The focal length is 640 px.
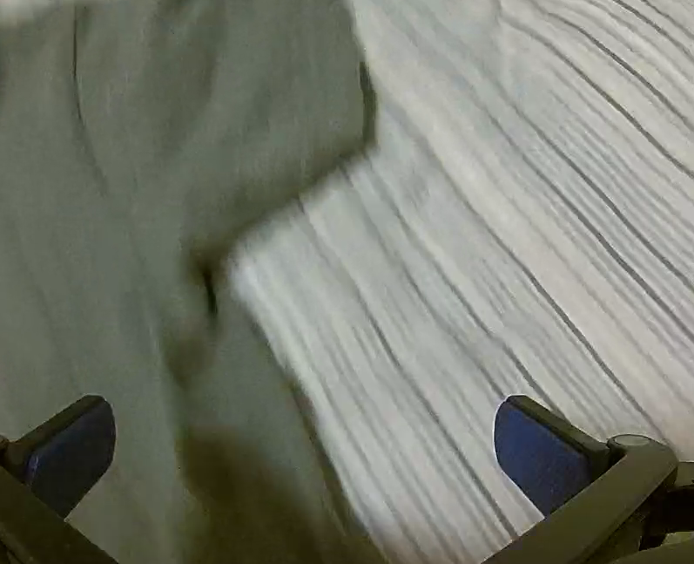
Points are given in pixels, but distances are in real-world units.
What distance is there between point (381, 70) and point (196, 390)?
0.424ft

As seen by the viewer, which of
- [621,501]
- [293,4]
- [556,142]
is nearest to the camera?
[621,501]

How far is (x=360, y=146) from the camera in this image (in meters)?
0.22

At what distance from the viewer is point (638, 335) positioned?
0.551 ft

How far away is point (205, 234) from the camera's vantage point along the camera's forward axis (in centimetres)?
22.6

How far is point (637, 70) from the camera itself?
0.19 m

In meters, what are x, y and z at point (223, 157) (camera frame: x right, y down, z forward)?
(-0.045, -0.046, 0.236)

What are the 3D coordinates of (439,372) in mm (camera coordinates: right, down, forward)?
(26, 26, 183)

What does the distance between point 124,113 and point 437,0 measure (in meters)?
0.14

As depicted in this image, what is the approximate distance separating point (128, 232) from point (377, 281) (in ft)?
0.33

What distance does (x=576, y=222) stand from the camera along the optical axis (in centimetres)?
18.6

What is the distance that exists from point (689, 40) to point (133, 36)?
232mm

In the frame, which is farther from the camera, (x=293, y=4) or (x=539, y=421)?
(x=293, y=4)

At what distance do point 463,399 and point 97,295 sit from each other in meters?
0.14

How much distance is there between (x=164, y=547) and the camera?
0.614 feet

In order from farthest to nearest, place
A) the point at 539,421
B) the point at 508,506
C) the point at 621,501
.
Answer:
the point at 508,506, the point at 539,421, the point at 621,501

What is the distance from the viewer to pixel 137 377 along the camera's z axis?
0.21m

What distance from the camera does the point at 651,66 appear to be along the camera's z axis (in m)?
0.19

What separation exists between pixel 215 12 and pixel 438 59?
0.345 feet

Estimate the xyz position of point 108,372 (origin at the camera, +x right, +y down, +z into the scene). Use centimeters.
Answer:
(-8.4, 3.3, 21.9)

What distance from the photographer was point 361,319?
0.648 ft

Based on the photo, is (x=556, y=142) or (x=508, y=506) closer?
(x=508, y=506)

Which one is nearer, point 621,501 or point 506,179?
point 621,501
